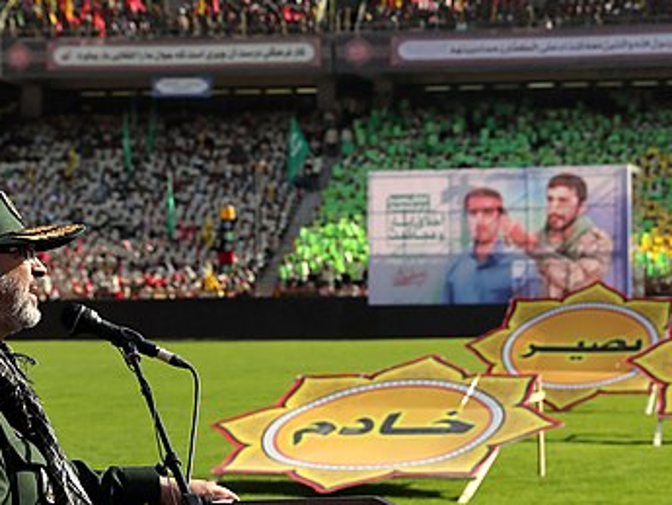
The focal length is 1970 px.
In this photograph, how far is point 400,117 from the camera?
5809cm

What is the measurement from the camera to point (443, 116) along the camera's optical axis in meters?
58.1

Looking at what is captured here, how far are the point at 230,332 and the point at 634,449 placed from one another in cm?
2603

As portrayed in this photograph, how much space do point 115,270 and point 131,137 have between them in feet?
28.2

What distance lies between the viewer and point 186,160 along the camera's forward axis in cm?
5833

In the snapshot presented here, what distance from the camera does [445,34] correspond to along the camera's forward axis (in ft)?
181

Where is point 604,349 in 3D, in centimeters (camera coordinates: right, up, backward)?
(317, -115, -2307)

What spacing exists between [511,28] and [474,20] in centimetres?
244

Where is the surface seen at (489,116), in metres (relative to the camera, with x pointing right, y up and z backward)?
(4.55, 4.03, -57.97)

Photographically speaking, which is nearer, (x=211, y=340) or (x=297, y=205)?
(x=211, y=340)

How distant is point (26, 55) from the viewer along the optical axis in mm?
56794

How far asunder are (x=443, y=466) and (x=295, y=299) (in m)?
30.1

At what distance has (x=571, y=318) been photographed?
23172 millimetres

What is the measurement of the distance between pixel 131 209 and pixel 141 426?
34241 mm

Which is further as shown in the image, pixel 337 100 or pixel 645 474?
pixel 337 100

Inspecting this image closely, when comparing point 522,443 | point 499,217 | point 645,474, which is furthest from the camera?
point 499,217

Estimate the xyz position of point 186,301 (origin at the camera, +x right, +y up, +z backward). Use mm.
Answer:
(-3442, -1122, -45591)

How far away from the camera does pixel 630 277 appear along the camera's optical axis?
41.9 m

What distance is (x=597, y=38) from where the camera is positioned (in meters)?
53.9

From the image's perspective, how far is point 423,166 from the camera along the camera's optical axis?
5594cm

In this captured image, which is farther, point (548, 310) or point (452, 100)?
point (452, 100)

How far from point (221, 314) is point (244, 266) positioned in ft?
23.9

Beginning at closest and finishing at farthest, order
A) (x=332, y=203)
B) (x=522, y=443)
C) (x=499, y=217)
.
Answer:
(x=522, y=443) → (x=499, y=217) → (x=332, y=203)
